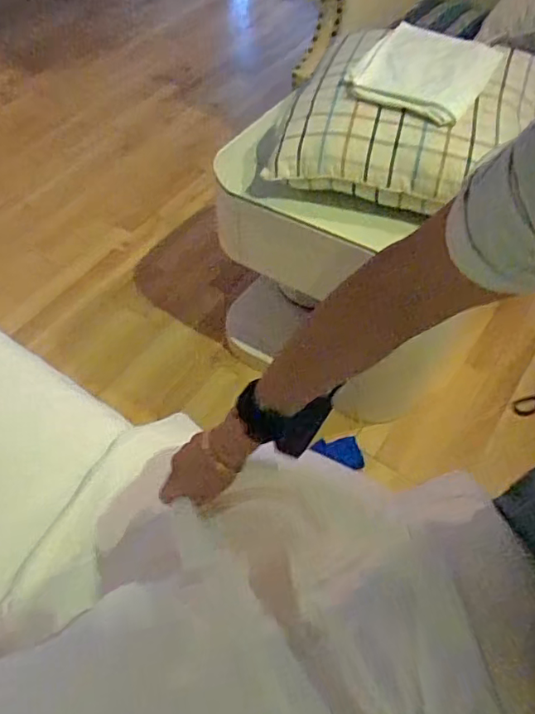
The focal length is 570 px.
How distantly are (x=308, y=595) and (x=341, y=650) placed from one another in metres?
0.06

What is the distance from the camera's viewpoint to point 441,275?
1.371 ft

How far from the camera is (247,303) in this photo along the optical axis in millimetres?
1477

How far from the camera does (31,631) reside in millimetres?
651

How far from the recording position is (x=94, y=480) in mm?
765

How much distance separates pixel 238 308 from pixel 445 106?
69.8 cm

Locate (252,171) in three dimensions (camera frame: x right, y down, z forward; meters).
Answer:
(-0.029, -0.352, 1.087)

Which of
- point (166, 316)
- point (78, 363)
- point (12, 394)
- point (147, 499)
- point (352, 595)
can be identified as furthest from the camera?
point (166, 316)

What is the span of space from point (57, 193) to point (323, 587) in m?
1.58

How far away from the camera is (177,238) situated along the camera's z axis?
1.73 m

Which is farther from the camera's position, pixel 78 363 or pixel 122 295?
pixel 122 295

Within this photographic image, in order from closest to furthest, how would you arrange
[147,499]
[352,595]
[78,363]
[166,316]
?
[352,595]
[147,499]
[78,363]
[166,316]

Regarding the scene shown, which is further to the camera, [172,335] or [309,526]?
[172,335]

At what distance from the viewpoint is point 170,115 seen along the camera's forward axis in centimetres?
206.0

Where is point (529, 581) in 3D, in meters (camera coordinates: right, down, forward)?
(0.285, 0.244, 0.621)

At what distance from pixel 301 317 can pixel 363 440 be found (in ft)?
1.22

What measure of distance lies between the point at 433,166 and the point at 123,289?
95.7 centimetres

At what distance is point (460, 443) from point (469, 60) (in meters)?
0.81

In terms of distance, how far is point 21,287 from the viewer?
1789 mm

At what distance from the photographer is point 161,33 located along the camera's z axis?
7.844 feet

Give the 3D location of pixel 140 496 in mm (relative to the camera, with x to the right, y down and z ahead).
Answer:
(-166, 183, 748)

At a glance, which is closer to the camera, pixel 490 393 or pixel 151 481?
pixel 151 481

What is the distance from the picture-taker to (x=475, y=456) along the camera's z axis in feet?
4.34
